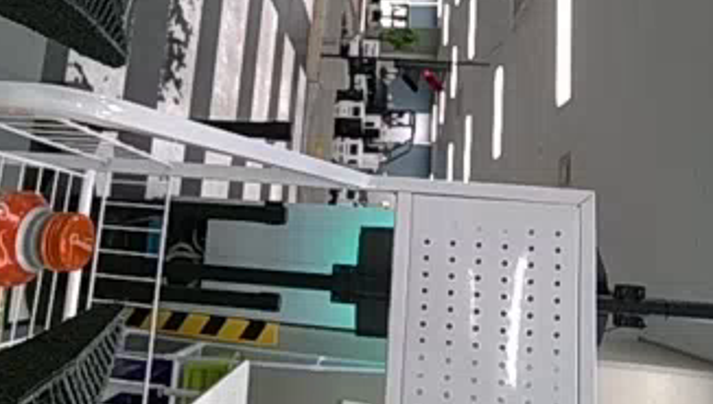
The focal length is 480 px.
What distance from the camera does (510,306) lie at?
47.5 centimetres

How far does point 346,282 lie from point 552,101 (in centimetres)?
389.2

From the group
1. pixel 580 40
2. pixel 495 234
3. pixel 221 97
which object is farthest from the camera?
pixel 580 40

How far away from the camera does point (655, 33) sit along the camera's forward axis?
9.889ft

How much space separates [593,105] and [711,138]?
133.5 cm

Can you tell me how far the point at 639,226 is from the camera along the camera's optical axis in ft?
9.577

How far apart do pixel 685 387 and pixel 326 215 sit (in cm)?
163.0

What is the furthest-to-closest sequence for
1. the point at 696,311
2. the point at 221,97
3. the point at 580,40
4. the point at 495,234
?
the point at 580,40 > the point at 221,97 > the point at 696,311 > the point at 495,234

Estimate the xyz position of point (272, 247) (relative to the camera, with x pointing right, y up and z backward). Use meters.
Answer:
(-0.412, -0.221, -2.280)

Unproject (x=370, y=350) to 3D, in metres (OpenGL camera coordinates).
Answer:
(0.056, -0.654, -2.124)

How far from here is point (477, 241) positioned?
1.582 ft

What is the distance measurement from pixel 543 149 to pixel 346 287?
148.03 inches

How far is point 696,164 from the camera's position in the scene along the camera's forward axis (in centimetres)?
250.1

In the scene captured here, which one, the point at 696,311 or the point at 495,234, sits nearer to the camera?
the point at 495,234

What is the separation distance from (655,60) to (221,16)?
112.86 inches

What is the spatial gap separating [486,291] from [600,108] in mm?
3592

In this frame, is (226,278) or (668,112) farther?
(668,112)

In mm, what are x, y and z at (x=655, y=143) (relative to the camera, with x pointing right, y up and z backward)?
(1717, 346, -2869)

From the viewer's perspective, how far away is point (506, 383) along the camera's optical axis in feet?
1.537

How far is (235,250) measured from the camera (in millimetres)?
2291

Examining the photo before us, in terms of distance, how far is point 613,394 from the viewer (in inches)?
80.25

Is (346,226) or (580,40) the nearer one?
(346,226)

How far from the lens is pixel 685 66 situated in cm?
268.4
